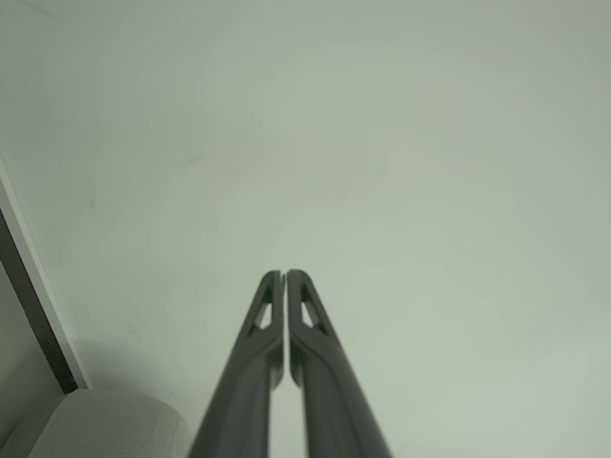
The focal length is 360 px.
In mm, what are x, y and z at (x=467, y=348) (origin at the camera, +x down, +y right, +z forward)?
(256, 344, 769)

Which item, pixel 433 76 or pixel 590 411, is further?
pixel 590 411

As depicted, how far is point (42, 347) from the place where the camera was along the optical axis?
0.700m

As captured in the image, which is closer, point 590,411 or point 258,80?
point 258,80

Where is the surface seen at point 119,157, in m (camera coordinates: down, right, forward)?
(-0.113, -0.291, 0.543)

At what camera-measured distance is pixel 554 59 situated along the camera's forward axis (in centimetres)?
52.4

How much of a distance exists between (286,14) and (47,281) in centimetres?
62.2

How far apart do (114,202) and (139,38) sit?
25.3cm

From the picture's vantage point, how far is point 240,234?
62.0cm

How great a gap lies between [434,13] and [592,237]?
474 millimetres

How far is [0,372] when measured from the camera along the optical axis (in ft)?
1.921

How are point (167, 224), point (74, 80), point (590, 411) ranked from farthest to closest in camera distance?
point (590, 411) > point (167, 224) > point (74, 80)

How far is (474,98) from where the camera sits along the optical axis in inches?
21.41

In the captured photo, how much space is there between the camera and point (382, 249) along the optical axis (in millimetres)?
651

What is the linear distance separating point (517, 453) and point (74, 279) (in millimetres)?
1189

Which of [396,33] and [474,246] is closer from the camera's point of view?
[396,33]

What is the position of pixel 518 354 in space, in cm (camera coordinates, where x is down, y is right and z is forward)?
(26.9, 45.6, 77.9)

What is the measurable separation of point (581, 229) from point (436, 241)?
9.76 inches

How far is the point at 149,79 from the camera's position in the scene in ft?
1.638

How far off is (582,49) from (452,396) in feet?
2.348

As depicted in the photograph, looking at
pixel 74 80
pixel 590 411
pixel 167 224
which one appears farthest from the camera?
pixel 590 411

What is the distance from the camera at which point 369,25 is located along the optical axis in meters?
0.493

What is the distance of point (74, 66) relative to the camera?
1.580 feet
